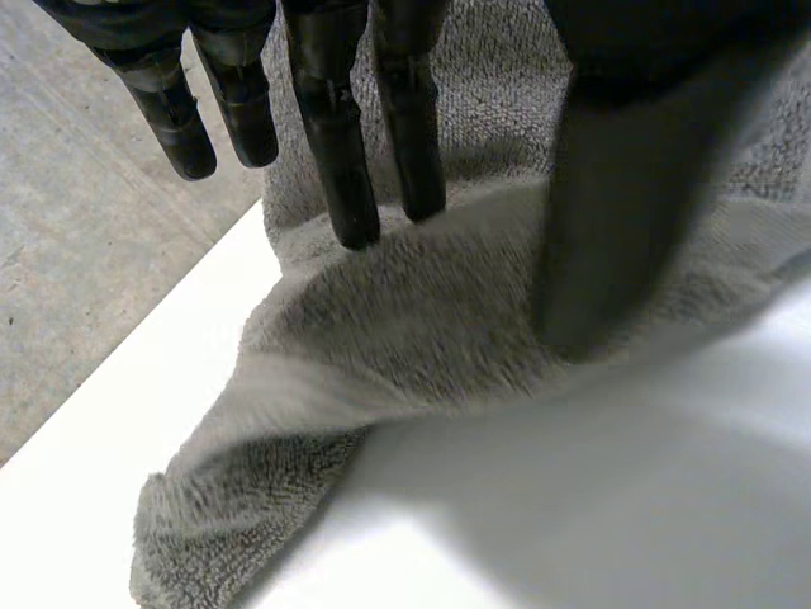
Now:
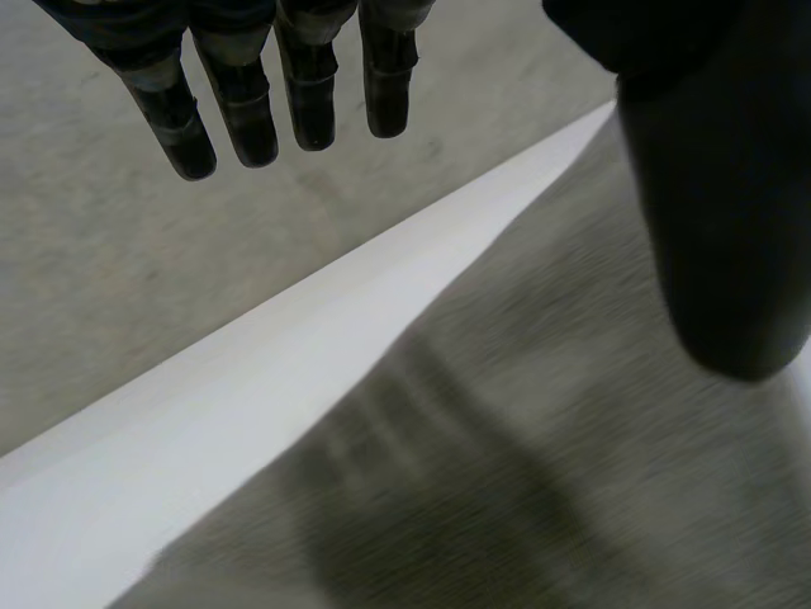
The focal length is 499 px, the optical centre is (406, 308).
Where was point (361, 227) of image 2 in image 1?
[232, 202]
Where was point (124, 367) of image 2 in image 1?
[18, 425]
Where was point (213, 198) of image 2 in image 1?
[52, 216]
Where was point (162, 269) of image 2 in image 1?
[21, 309]
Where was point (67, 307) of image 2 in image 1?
out of view
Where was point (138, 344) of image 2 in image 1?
[25, 397]
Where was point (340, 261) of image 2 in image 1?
[219, 244]
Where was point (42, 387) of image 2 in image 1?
out of view
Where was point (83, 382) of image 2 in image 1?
out of view
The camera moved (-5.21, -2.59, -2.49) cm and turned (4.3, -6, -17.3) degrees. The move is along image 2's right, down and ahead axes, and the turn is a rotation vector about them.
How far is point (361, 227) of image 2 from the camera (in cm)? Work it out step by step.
Match in image 1: (232, 202)
Lens distortion: small
Corrected for the turn = (232, 202) rotated by (-4.3, 6, 17.3) degrees = (322, 205)
Shift in x = 322 - 361 = -39 px
Pixels from centre = 322 - 406 = -84 px
Depth = (focal length · move right - pixels from centre · move ahead) / shift = (499 · (-5.21) - (-84) · (-2.49)) / (-39) = (-2599.79 - 209.16) / (-39) = -2808.95 / (-39) = 72.0 cm
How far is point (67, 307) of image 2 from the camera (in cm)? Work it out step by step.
Match in image 1: out of view, so can't triangulate
Depth by eye ≈ 58.4 cm
